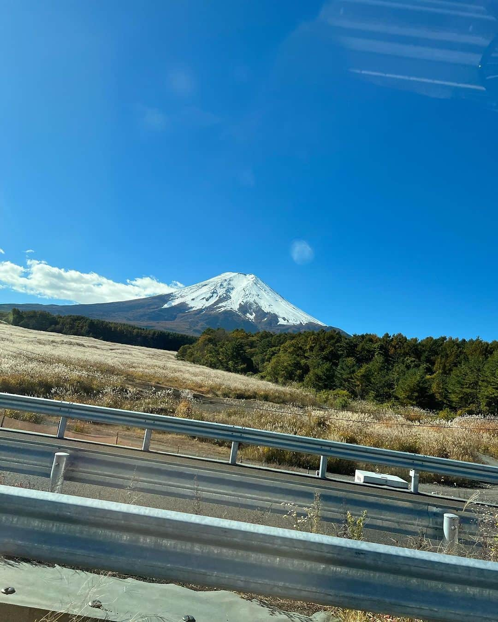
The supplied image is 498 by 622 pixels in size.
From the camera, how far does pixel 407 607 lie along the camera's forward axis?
2150 millimetres

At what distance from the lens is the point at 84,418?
30.0 ft

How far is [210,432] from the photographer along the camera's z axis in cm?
915

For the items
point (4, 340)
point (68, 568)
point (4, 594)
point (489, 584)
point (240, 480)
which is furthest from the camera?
point (4, 340)

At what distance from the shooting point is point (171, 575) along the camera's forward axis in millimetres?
2189

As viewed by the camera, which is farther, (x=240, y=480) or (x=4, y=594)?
(x=240, y=480)

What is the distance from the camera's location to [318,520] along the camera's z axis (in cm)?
499

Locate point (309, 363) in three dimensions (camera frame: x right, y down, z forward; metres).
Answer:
(8.40, 7.31, 59.53)

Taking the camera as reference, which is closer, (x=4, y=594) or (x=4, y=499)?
(x=4, y=499)

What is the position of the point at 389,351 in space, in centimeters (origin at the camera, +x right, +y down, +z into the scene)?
(2175, 623, 6581)

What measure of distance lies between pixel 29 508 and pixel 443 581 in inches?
84.6

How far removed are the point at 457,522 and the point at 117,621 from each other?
146 inches

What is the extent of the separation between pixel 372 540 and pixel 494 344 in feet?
208

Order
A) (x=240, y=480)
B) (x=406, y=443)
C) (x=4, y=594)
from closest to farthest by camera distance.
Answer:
(x=4, y=594) < (x=240, y=480) < (x=406, y=443)

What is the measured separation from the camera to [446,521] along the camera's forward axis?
15.7ft

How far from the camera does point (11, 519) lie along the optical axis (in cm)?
222

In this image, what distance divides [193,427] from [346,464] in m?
4.30

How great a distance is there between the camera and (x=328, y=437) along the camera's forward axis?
1381cm

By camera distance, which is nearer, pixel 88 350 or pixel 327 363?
pixel 88 350

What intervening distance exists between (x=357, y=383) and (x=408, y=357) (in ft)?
43.8

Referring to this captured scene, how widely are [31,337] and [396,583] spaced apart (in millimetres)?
51593

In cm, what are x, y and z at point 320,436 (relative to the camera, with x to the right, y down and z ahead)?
(237, 416, 1417)

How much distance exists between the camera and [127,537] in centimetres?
221
